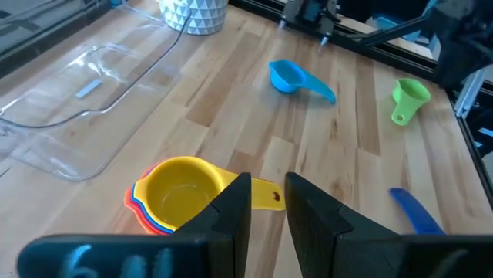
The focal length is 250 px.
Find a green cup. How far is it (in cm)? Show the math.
Location: (411, 96)
Edge pixels: (394, 89), (416, 111)
Span in the image = √((416 − 394)² + (111 − 89)²) = 31 px
Real span ≈ 5.8 cm
Distance = focal length × real span ÷ span in the image = 250 × 5.8 ÷ 31 = 46.8 cm
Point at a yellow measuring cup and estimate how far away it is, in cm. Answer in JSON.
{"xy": [186, 181], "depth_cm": 25.3}
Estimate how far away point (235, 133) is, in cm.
36.0
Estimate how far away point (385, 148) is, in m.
0.413
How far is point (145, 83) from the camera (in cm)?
37.9
